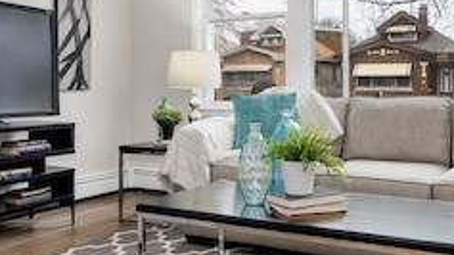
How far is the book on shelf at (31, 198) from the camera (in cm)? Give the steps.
Endpoints: (4, 201), (52, 194)
Real size ≈ 28.9 cm
Apparent size = √((52 − 4)² + (201 − 194)²) = 49 px
Focal length ≈ 570 px
Depth = focal length × real size ÷ apparent size = 570 × 28.9 ÷ 49 = 336.2 cm
